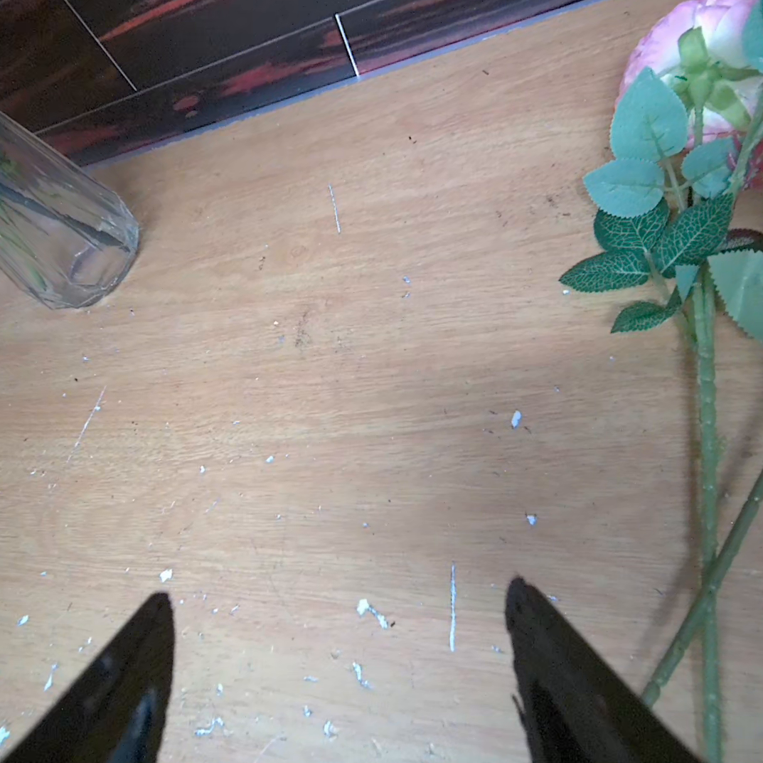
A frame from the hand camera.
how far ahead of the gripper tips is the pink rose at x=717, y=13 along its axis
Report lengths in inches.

9.1 inches

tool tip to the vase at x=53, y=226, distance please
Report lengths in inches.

14.9 inches

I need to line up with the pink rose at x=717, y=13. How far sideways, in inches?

right: 7.8 inches

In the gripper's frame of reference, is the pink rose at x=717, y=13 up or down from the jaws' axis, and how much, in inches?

up: 4.7 inches

